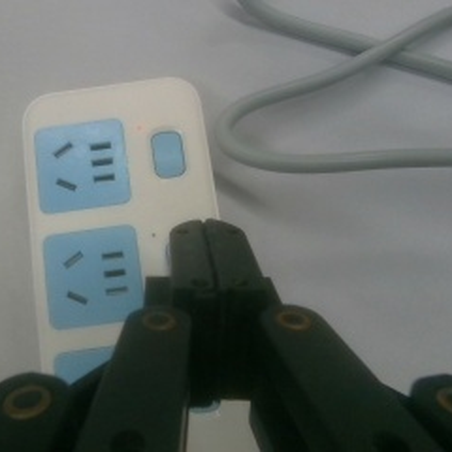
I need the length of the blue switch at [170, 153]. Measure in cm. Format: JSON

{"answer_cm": 1.8}

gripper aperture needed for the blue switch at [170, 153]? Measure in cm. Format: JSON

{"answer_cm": 1.2}

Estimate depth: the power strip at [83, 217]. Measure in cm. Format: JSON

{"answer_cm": 15.0}

